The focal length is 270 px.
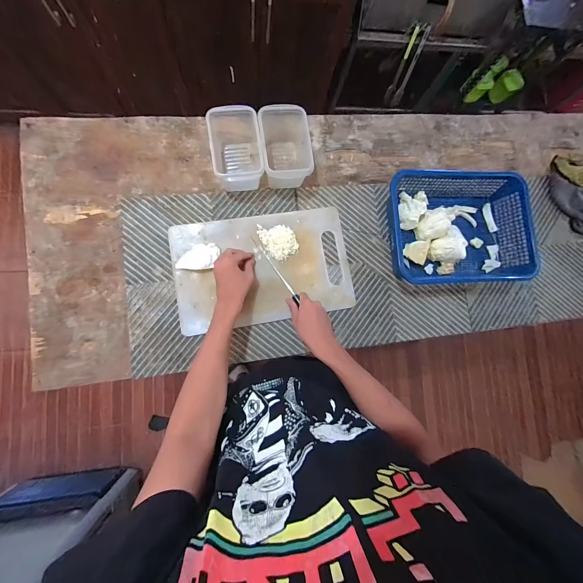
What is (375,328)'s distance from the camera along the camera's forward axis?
64.9cm

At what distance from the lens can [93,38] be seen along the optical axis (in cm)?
101.4

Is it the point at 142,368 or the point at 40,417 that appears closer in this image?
the point at 142,368

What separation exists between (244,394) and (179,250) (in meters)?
0.342

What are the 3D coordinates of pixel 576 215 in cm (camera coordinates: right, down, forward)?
(75.9, -20.3, 72.7)

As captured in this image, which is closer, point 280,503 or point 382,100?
point 280,503

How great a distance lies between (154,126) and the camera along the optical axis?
0.646 metres

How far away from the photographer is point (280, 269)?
0.631m

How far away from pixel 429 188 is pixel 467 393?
4.892ft

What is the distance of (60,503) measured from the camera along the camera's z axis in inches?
40.35

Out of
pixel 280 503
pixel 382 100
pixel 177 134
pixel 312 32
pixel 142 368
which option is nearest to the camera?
pixel 280 503

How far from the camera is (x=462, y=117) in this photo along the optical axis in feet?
2.435

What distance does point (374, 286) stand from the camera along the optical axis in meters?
0.662

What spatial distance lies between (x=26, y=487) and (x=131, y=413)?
431 millimetres

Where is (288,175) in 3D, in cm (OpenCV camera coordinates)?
(-0.6, -25.2, 59.1)

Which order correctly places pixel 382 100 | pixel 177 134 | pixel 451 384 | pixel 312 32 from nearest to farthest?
pixel 177 134, pixel 312 32, pixel 382 100, pixel 451 384

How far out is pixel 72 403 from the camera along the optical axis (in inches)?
53.59

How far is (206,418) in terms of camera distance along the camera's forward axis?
41.8 cm

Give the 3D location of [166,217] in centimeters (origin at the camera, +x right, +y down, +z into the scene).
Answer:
(-28.3, -16.9, 61.9)

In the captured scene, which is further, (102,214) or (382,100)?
(382,100)

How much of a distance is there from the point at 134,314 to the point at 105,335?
0.249 ft

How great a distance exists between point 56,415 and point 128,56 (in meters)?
1.650

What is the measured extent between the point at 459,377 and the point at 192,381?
172.9cm
